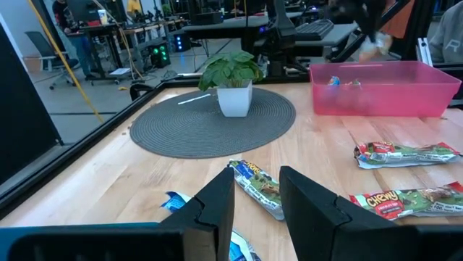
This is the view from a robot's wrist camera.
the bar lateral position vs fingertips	1.9 cm right.
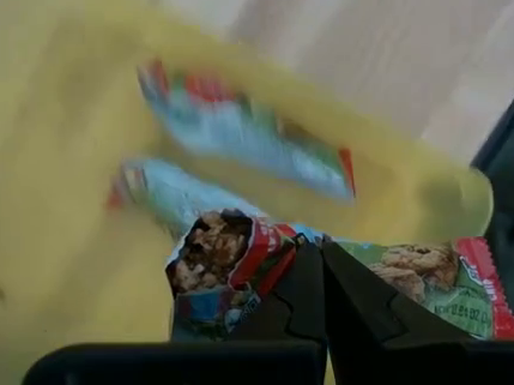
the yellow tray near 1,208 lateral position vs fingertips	17.5 cm left.
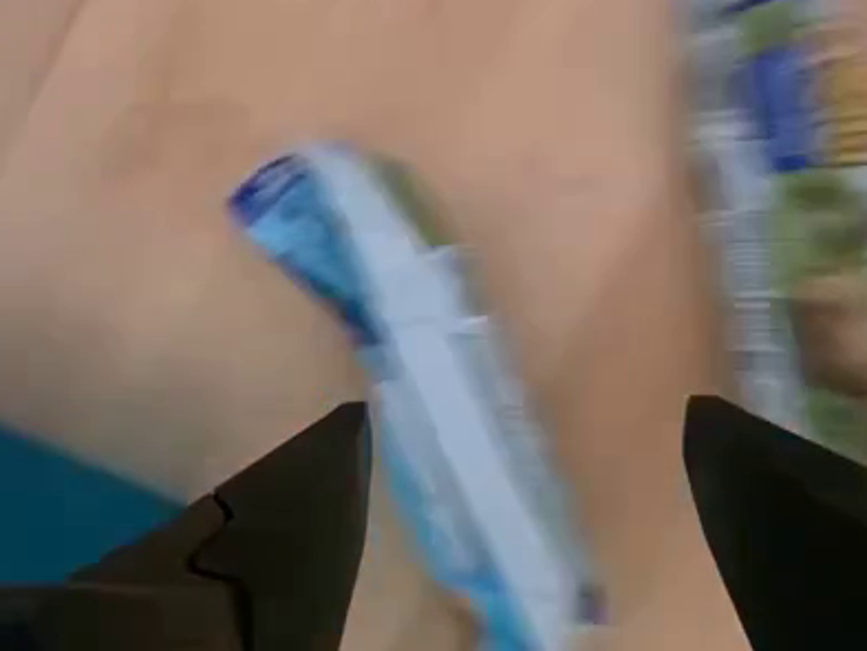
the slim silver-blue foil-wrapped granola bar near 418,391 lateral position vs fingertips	1.9 cm left.
